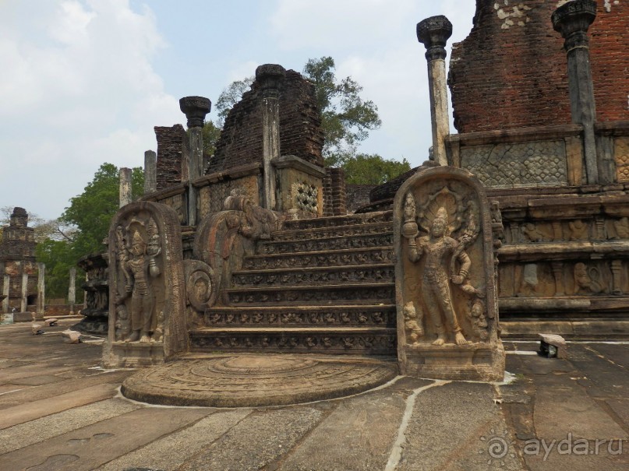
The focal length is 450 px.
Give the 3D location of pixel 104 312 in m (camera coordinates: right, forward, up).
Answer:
(-3.61, 7.82, -1.33)

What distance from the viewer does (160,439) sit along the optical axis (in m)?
2.11

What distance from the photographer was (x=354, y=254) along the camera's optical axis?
5.16m

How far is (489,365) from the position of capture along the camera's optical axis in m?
3.18

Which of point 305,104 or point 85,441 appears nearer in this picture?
point 85,441

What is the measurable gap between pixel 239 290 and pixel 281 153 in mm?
8718

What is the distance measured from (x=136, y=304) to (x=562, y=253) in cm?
480

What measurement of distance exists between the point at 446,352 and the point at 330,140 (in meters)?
26.0

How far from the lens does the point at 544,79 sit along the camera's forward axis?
34.5 feet

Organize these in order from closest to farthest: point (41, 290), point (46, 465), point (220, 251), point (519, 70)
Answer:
point (46, 465) → point (220, 251) → point (519, 70) → point (41, 290)

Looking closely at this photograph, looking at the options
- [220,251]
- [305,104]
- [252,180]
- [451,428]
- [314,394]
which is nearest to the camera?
[451,428]

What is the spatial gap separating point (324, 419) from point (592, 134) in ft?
18.9

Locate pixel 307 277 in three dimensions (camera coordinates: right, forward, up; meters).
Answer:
(-0.08, 5.02, -0.46)

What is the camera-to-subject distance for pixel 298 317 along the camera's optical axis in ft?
14.1

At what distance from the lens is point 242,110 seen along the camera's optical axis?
1544cm

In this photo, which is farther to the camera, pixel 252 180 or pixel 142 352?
pixel 252 180

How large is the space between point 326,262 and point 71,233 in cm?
3703

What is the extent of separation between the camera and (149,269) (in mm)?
4090

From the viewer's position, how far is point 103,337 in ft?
24.0

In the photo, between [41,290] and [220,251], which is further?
[41,290]

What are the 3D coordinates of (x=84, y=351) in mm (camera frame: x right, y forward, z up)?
(-2734, 5402, -1381)

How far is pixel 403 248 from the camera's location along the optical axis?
11.6 ft

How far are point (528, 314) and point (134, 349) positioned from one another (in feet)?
14.4
